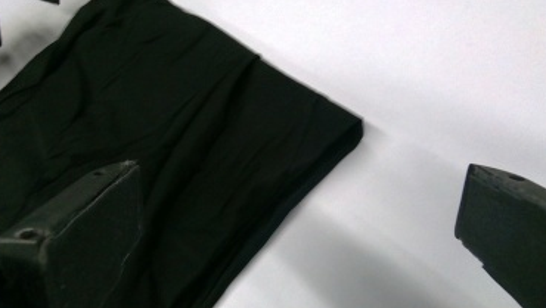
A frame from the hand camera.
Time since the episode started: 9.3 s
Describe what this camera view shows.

A dark piece of folded or layered fabric lies on a plain, pale surface, filling much of the left side of the view. Two dark gripper fingers reach in from the lower left and the right edge. A few small dark shapes are partly visible at the top left.

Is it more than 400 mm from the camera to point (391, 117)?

Nope

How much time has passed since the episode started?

9.3 seconds

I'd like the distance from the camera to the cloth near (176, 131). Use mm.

176 mm

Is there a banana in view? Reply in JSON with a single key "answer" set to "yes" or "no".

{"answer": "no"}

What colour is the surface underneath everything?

The surface is white or pale grey.

